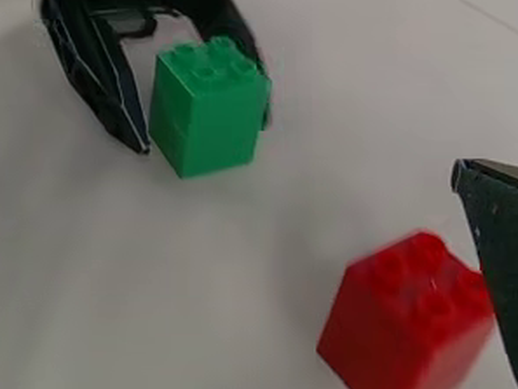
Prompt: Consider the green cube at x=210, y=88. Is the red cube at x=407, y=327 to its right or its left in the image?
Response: right

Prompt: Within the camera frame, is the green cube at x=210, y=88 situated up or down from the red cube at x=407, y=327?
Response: up

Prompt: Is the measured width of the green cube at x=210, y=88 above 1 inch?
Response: yes

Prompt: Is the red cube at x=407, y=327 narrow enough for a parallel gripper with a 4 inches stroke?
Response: yes

